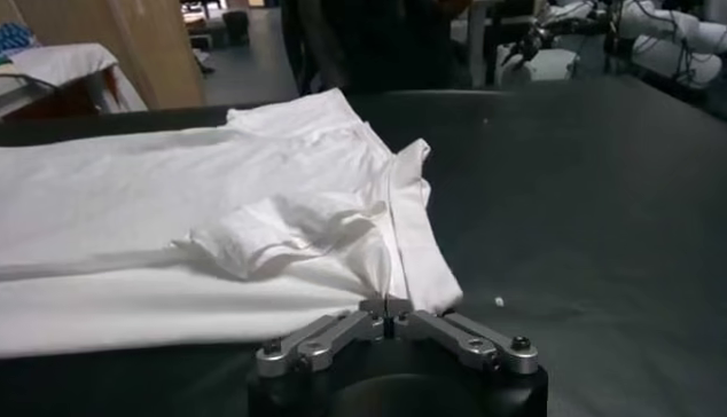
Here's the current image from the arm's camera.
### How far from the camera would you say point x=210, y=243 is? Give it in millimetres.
261 millimetres from the camera.

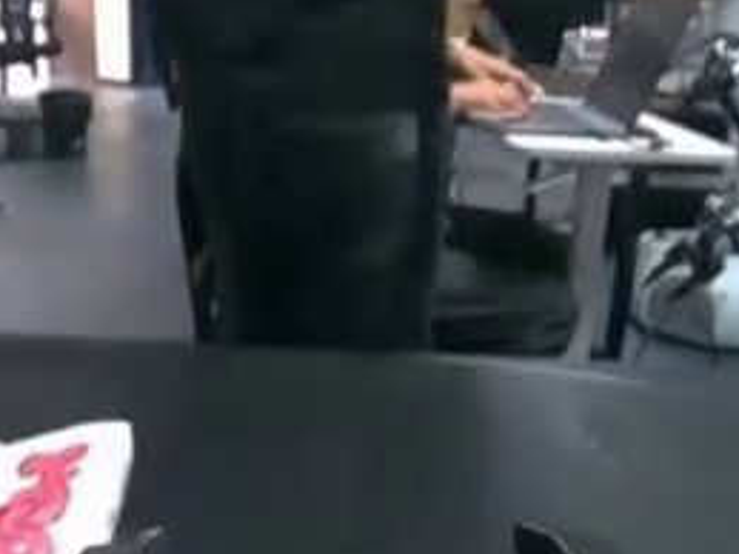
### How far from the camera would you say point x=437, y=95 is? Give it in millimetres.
1115 millimetres from the camera.

